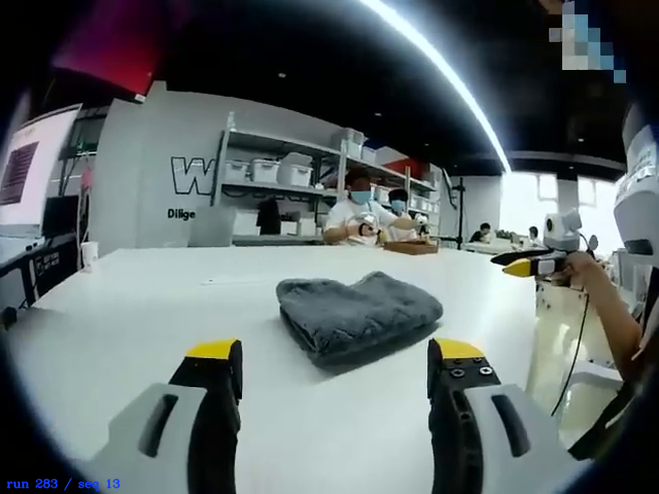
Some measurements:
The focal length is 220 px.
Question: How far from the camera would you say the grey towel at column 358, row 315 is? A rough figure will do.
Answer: Roughly 26 cm.

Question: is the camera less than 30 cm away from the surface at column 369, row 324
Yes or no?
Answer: yes

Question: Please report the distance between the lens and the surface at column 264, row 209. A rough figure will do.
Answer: Close to 256 cm.

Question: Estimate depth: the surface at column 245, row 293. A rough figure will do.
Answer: It's roughly 43 cm from the lens.

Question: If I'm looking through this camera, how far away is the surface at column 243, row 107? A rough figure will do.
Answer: Somewhere near 237 cm.

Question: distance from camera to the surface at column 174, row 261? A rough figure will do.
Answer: About 62 cm.

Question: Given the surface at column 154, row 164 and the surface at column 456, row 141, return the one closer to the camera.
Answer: The surface at column 154, row 164 is closer to the camera.

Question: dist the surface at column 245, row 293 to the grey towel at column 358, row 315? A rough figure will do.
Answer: Just about 28 cm.

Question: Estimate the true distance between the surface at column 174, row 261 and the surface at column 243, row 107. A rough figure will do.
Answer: The distance is about 272 cm.

